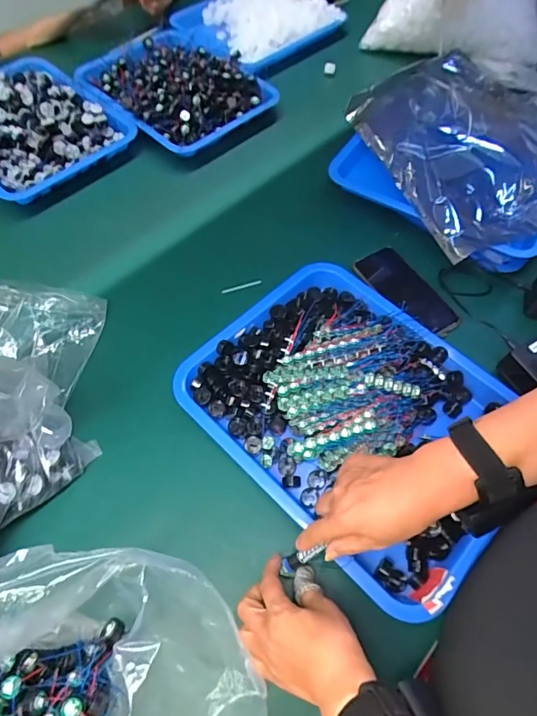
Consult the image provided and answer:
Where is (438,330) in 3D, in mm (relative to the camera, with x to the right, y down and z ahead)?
(239, -38, 637)

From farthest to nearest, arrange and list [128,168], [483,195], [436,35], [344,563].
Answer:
[436,35], [128,168], [483,195], [344,563]

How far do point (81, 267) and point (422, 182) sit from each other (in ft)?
1.858

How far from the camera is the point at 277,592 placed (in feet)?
1.363

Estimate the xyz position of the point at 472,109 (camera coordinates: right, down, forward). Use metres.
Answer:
(0.324, -0.394, 0.717)

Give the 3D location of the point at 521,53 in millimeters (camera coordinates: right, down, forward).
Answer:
(480, -577, 858)

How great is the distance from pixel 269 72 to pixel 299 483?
2.305ft

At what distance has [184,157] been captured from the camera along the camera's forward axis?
2.510ft

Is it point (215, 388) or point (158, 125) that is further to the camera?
point (158, 125)

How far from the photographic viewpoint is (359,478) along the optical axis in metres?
0.408

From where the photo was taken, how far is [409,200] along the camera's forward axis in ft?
2.152

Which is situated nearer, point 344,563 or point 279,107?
point 344,563

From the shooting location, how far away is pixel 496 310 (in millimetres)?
661

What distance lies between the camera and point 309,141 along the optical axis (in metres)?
0.873

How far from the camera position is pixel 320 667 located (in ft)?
1.172

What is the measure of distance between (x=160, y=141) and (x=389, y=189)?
1.244 ft

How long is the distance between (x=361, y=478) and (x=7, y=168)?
0.714m

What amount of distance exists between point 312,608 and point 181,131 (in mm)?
724

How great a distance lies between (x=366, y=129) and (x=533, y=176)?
250 millimetres

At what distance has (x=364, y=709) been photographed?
0.315 m

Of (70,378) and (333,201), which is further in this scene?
(333,201)

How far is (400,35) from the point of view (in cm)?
84.3

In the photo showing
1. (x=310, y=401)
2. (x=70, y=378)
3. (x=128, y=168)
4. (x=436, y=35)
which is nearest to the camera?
(x=310, y=401)
